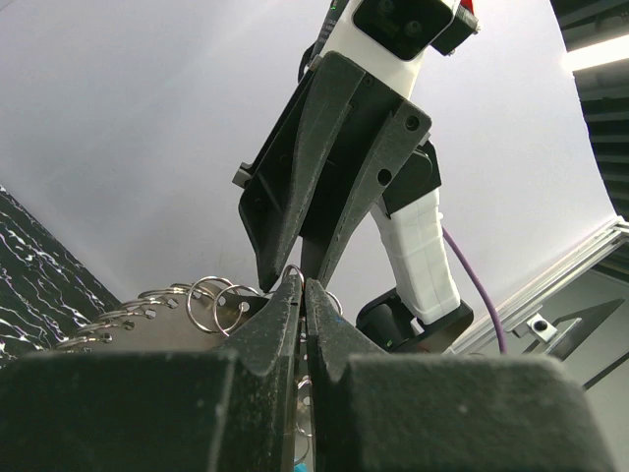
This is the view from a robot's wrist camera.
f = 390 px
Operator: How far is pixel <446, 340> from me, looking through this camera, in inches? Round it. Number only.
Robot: 18
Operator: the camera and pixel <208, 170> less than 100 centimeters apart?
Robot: yep
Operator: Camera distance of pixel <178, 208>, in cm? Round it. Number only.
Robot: 72
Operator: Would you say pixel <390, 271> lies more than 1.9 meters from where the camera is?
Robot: nope
